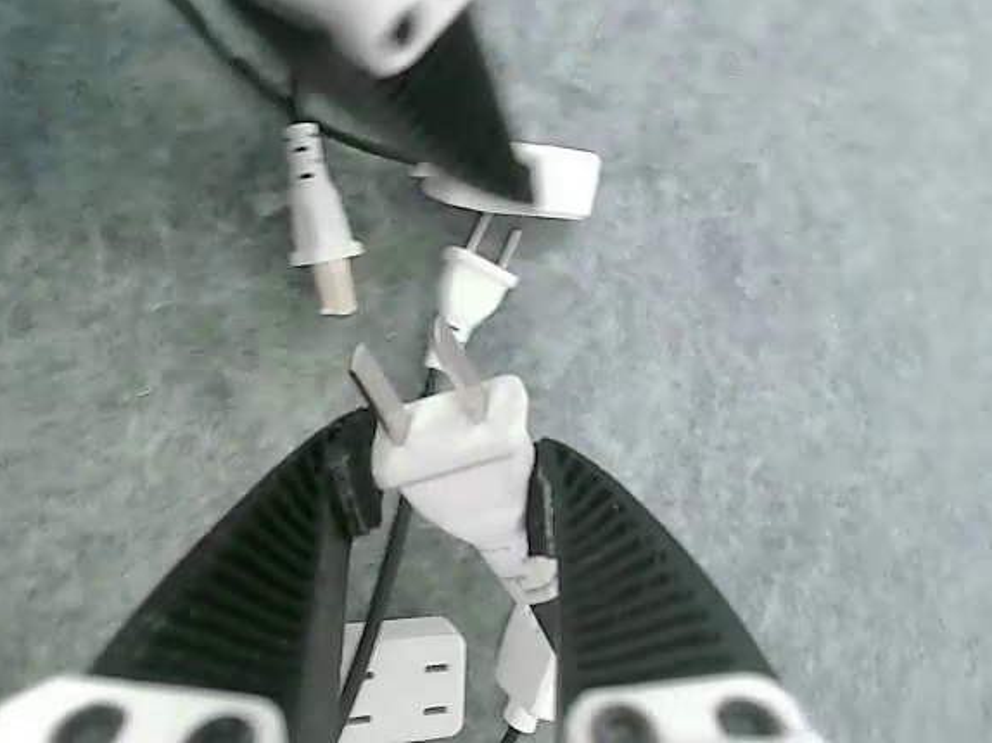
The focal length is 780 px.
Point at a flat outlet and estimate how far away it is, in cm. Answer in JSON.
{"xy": [398, 674], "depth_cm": 21.8}
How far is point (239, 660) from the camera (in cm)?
8.2
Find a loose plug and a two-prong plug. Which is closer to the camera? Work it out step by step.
Loose plug: at (324, 225), depth ≈ 21.2 cm
Two-prong plug: at (445, 450), depth ≈ 11.8 cm
Comparison: 11.8 < 21.2
Answer: two-prong plug
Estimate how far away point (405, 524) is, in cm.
24.1
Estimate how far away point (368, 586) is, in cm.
23.8
